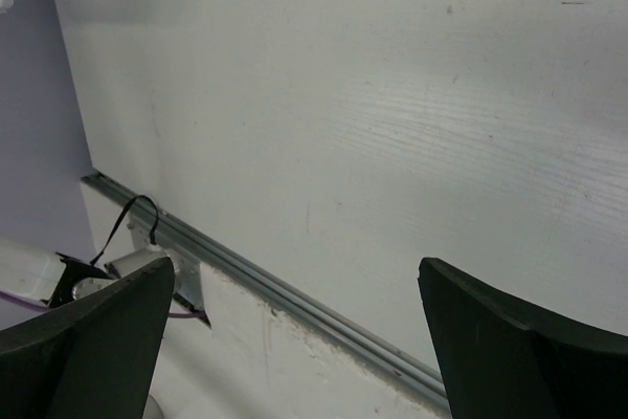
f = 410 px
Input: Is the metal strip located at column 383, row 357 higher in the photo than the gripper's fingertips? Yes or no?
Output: No.
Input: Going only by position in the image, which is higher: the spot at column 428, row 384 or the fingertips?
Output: In the image, the fingertips appear higher than the spot at column 428, row 384.
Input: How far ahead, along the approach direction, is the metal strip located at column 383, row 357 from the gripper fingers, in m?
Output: 0.061 meters from the fingertips.
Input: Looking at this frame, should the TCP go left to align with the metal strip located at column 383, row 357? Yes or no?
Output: no
